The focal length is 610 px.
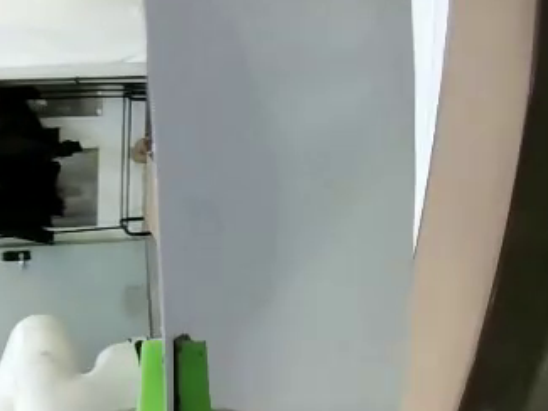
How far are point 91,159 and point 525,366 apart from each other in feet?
14.231

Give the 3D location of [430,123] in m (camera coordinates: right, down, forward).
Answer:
(0.100, -0.051, 0.374)

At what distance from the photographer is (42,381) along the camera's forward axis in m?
0.850

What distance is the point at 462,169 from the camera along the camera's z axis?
1.151ft

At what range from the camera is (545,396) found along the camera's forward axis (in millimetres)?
289

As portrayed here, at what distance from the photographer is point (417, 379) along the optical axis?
1.303ft

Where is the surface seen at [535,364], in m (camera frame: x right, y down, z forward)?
(0.141, 0.083, 0.296)

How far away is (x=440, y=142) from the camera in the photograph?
1.208 ft

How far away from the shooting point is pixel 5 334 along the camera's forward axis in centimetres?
435.6

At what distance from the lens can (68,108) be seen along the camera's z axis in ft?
13.508

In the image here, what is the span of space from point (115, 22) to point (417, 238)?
12.389ft

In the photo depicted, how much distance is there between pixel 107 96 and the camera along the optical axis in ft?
13.980

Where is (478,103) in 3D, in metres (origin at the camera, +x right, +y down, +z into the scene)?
(0.119, -0.057, 0.335)

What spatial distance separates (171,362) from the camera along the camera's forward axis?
0.411 ft
